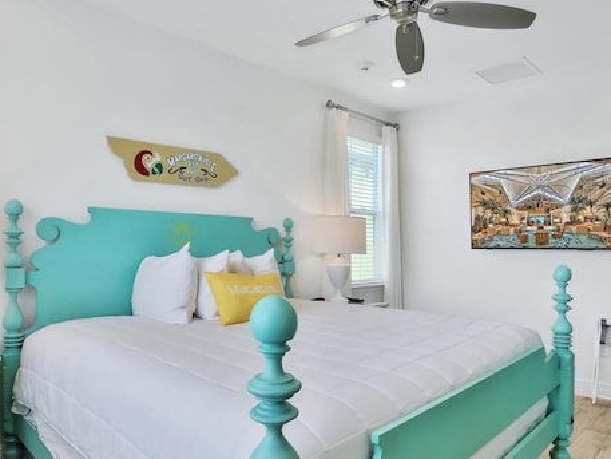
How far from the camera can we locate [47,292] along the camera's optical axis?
252 centimetres

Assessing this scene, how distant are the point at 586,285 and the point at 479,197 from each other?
1.18m

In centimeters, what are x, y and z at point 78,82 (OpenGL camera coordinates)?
(-133, 86, -278)

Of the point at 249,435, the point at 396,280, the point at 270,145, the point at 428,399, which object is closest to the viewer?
the point at 249,435

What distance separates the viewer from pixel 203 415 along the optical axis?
1.19 meters

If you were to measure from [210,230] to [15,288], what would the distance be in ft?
4.09

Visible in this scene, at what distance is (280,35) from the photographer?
318cm

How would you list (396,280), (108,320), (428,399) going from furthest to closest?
(396,280) → (108,320) → (428,399)

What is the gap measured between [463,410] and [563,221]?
289cm

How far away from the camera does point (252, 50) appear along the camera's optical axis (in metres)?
3.44

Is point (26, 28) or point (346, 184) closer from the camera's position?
point (26, 28)

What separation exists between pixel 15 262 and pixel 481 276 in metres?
3.72

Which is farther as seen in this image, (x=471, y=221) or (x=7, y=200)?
(x=471, y=221)

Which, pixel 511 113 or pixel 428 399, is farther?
pixel 511 113

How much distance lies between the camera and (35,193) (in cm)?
260

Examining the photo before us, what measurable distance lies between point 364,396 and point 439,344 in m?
0.73

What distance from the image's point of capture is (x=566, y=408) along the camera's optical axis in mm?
2255

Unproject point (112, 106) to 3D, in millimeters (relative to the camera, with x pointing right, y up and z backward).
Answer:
(-1192, 759, -2918)

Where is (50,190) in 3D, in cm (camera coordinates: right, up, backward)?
(-144, 22, -265)

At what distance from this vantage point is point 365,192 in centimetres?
475

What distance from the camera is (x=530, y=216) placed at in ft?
13.1

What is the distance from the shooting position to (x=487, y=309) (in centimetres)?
430

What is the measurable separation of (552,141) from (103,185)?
355 centimetres
